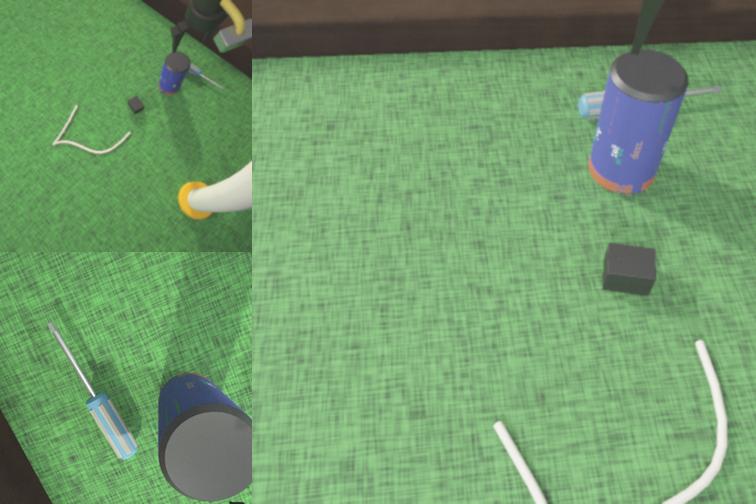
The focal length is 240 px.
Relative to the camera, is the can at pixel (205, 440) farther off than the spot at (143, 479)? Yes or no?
no
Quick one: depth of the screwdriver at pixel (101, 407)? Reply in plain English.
The picture puts the screwdriver at pixel (101, 407) at a depth of 249 mm.
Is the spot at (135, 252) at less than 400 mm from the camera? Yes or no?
yes
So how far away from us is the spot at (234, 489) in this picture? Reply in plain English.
The range from the camera to the spot at (234, 489) is 144 mm.
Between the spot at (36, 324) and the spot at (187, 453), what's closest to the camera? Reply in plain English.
Of the spot at (36, 324) and the spot at (187, 453), the lower depth value goes to the spot at (187, 453).
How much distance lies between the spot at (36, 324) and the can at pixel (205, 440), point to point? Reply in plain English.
The distance of the spot at (36, 324) from the can at pixel (205, 440) is about 209 mm.
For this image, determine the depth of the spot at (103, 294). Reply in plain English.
The z-distance from the camera to the spot at (103, 294) is 253 mm.
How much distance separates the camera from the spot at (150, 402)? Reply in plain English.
From the lens, the spot at (150, 402) is about 267 mm away.
